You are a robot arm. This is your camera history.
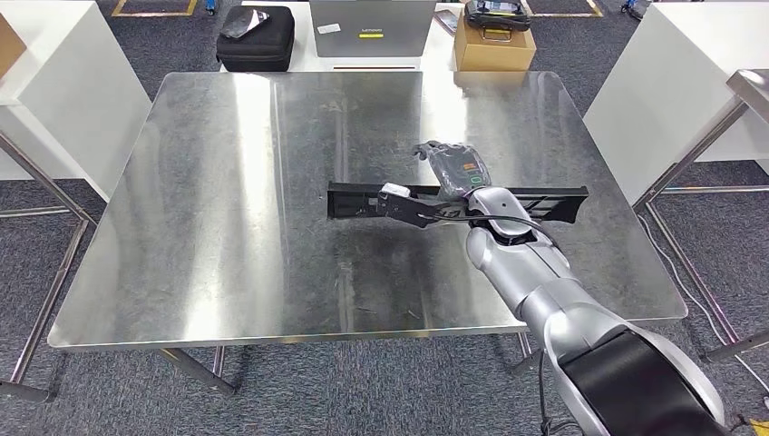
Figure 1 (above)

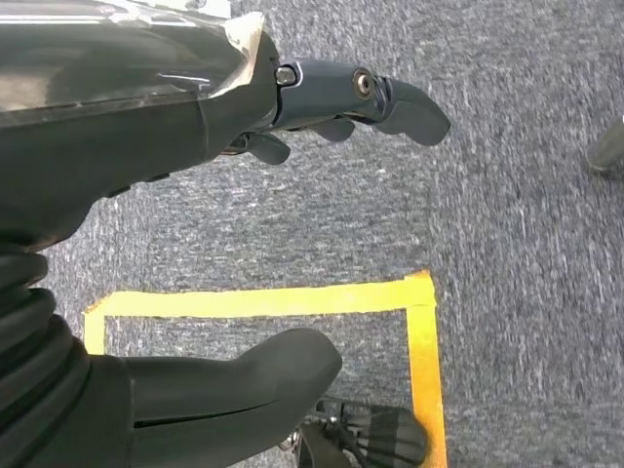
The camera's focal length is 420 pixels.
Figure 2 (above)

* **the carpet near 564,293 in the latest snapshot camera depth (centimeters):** 45.0
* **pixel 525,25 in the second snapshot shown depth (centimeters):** 51.1
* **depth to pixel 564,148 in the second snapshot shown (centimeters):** 47.7
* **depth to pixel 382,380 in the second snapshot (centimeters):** 46.6
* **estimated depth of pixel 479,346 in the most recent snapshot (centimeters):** 45.6
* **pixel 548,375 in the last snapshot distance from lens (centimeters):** 43.8
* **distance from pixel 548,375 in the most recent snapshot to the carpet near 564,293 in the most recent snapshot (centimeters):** 9.1
